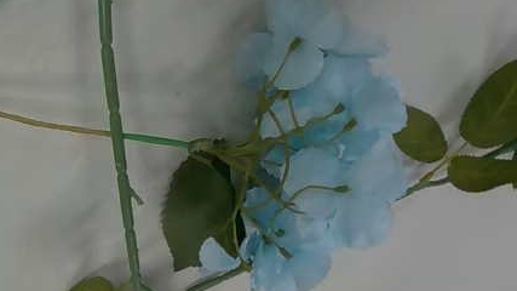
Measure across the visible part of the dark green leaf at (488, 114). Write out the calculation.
True span ≈ 5.1 cm
Endpoints: (488, 78), (488, 147)
Apparent span = 147 - 78 = 69 px
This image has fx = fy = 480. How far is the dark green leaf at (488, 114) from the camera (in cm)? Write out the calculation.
Distance = focal length × true span / apparent span = 480 × 5.1 / 69 = 35.5 cm
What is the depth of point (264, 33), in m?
0.268
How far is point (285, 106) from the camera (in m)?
0.247
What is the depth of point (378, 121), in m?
0.243
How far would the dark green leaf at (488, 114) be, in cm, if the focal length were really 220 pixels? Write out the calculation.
Distance = focal length × true span / apparent span = 220 × 5.1 / 69 = 16.3 cm
